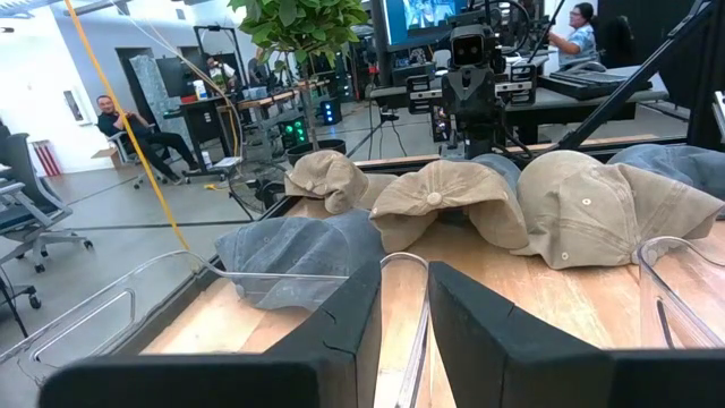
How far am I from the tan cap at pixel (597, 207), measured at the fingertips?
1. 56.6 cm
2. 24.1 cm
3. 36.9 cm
3
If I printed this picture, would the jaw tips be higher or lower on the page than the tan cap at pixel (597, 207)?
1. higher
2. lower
2
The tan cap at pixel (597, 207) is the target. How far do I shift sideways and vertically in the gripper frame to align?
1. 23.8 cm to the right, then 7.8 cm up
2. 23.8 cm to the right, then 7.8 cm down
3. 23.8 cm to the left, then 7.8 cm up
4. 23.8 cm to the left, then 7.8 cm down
2
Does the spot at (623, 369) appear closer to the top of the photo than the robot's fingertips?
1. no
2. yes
1
